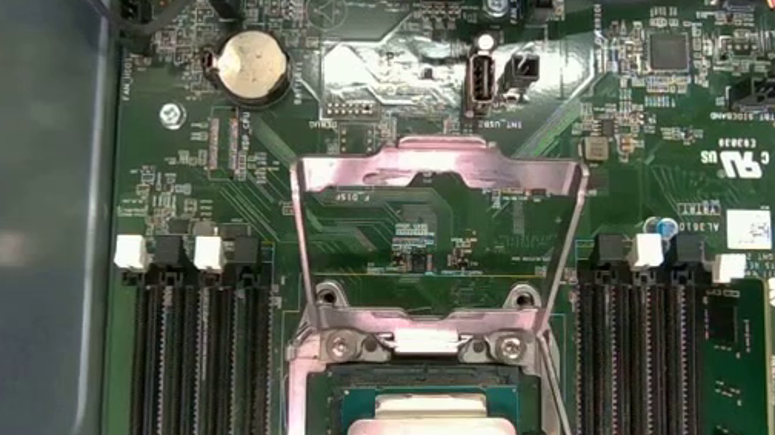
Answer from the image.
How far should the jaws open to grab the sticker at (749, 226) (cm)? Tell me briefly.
1.3 cm wide.
